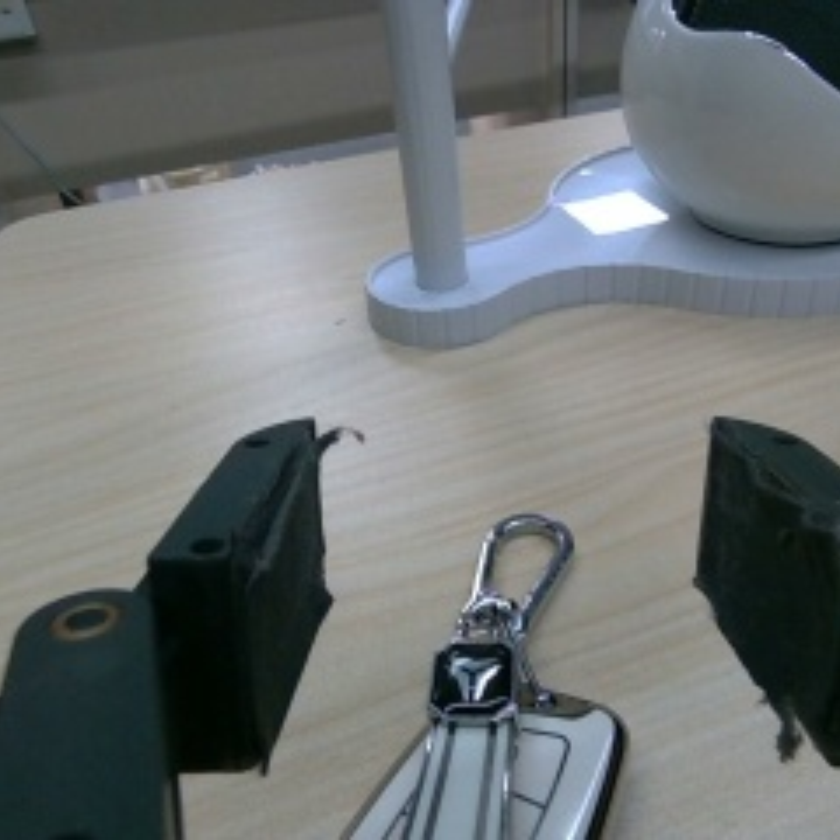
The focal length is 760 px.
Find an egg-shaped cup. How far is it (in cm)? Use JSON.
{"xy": [810, 120], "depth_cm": 23.9}
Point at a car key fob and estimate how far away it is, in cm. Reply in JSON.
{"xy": [484, 743], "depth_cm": 12.9}
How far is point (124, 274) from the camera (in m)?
0.35
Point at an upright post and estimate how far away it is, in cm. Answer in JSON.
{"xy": [425, 141], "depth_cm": 25.5}
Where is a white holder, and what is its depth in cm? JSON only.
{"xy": [666, 264], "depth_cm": 28.4}
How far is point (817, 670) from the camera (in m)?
0.08
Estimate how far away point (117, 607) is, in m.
0.07
